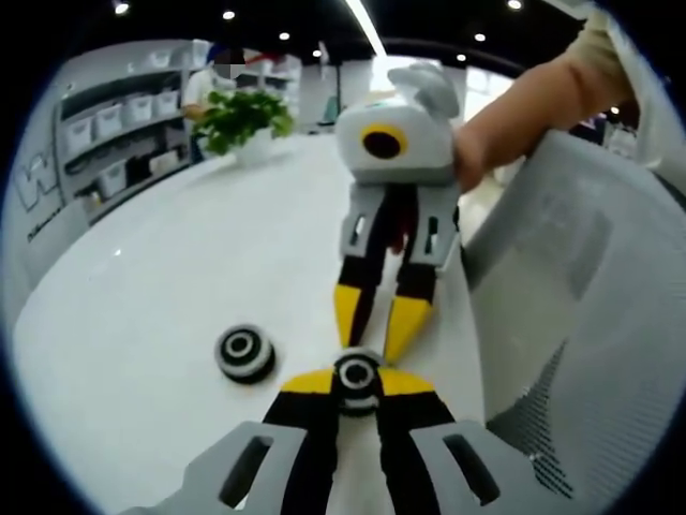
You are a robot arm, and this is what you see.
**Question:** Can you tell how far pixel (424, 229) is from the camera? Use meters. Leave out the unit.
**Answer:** 0.141

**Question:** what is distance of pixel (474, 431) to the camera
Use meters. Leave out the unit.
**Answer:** 0.047

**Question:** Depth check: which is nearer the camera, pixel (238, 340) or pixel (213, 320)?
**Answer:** pixel (238, 340)

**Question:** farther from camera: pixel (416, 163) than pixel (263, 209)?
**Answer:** No

